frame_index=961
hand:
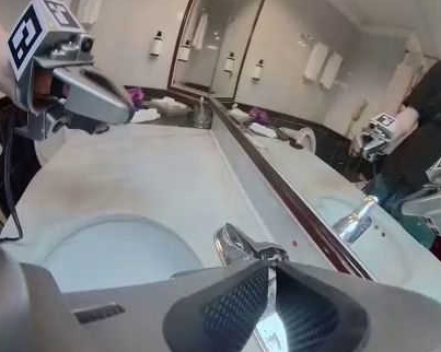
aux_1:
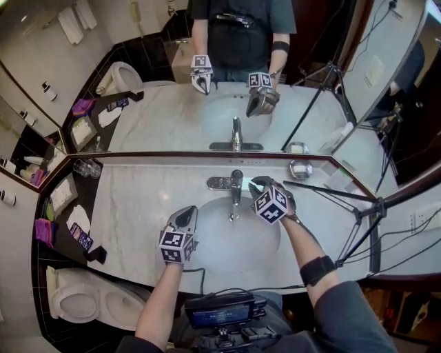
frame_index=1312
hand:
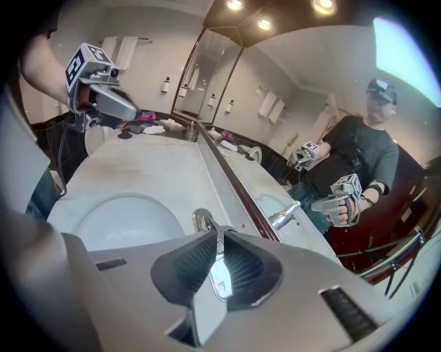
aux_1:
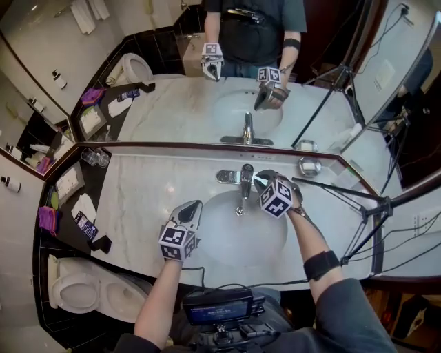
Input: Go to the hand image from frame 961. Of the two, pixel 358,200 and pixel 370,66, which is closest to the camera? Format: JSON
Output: {"value": "pixel 358,200"}
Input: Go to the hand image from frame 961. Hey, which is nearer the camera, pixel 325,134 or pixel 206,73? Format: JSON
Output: {"value": "pixel 206,73"}
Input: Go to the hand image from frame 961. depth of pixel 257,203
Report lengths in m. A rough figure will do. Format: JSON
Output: {"value_m": 0.4}
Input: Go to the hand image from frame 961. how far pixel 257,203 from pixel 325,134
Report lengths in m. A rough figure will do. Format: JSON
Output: {"value_m": 1.7}
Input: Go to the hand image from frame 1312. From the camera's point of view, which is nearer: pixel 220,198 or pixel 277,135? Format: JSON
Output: {"value": "pixel 220,198"}
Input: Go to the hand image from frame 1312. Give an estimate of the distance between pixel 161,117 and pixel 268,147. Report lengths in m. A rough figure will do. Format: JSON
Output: {"value_m": 1.7}
